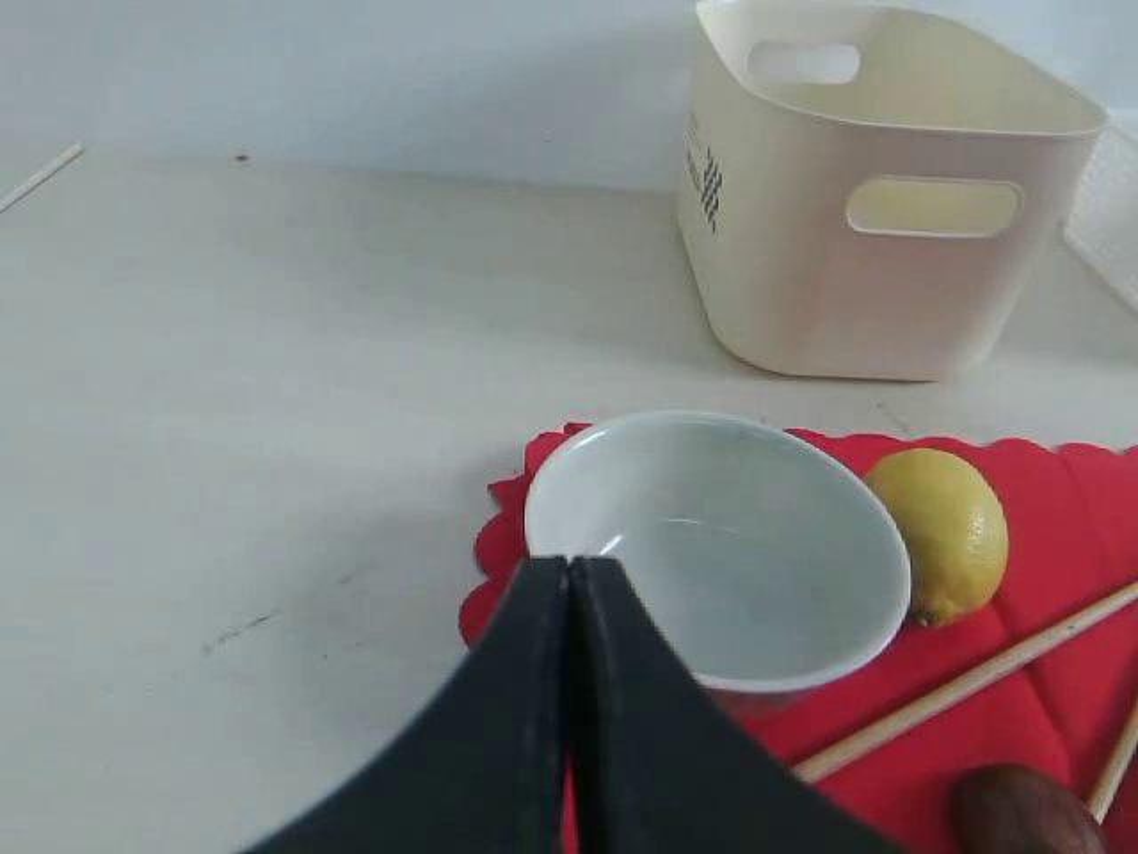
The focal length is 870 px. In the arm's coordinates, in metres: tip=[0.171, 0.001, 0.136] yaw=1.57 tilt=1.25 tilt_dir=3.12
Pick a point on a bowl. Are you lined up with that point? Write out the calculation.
Bowl: pixel (729, 536)
Going straight down, the gripper lands: below the picture
Gap right in the picture: about 0.074 m
Gap up in the picture: about 0.161 m
Picture right, in the arm's axes = (cos(yaw), sin(yaw)) = (cos(1.57), sin(1.57)) = (0.001, 1.000)
Picture up, in the arm's axes = (-sin(yaw), cos(yaw)) = (-1.000, 0.001)
Move = gap right * picture right + gap up * picture up = 0.074 * (0.001, 1.000) + 0.161 * (-1.000, 0.001) = (-0.161, 0.074) m
Goal = tip + move = (0.171, 0.001) + (-0.161, 0.074) = (0.010, 0.075) m
Distance to move = sqrt((-0.161)^2 + 0.074^2) = 0.177 m
Lined up (within 0.02 m)? 0.177 >= 0.02, so no
